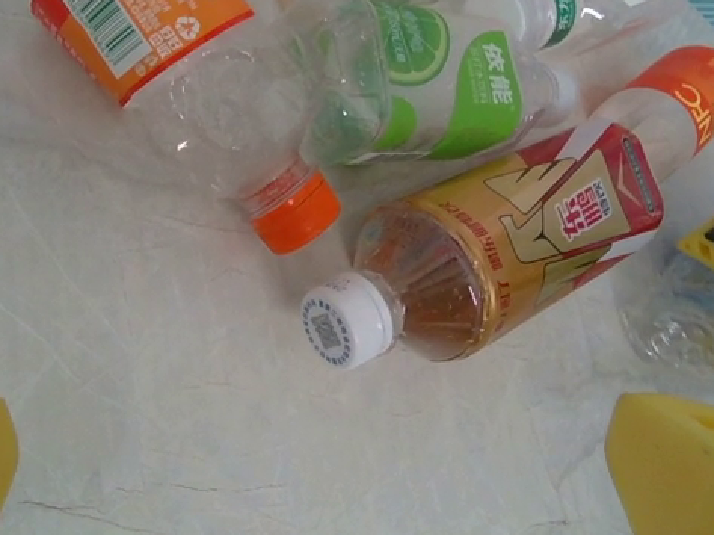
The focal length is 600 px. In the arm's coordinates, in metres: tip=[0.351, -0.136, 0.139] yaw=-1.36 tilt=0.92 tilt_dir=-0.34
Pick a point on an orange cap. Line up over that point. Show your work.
Orange cap: pixel (305, 215)
Spot straight below the gripper: (96, 406)
Offset right in the image ≈ 0.050 m
Offset up in the image ≈ 0.060 m
Image right, in the arm's axes = (cos(yaw), sin(yaw)) = (cos(-1.36), sin(-1.36)) = (0.209, -0.978)
Image up, in the arm's axes = (-sin(yaw), cos(yaw)) = (0.978, 0.209)
Move = offset right × image right + offset up × image up = 0.050 × (0.209, -0.978) + 0.060 × (0.978, 0.209) = (0.069, -0.036) m
Goal = tip + move = (0.351, -0.136) + (0.069, -0.036) = (0.420, -0.172) m
Distance to move = √(0.069² + (-0.036)²) = 0.078 m
Lined up before moving (within 0.02 m)? 0.078 ≥ 0.02, so no
